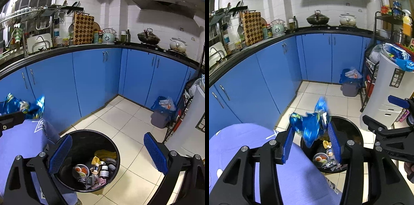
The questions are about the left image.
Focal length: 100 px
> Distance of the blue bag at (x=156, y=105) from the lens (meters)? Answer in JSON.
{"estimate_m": 0.93}
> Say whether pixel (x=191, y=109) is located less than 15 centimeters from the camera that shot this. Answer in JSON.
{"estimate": false}
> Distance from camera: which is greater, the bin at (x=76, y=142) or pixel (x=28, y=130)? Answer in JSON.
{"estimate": "bin at (x=76, y=142)"}
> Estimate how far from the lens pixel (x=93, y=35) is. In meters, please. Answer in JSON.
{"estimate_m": 1.18}
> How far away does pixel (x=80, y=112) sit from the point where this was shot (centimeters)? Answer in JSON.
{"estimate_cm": 101}
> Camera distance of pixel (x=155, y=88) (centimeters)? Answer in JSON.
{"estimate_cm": 102}
